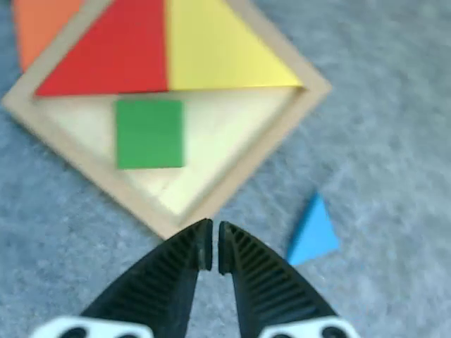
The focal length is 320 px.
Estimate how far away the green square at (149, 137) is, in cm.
16.5
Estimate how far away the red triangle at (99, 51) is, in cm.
15.4
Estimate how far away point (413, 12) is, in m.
0.175
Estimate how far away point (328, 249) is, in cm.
18.1
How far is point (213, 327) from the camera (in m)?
0.192
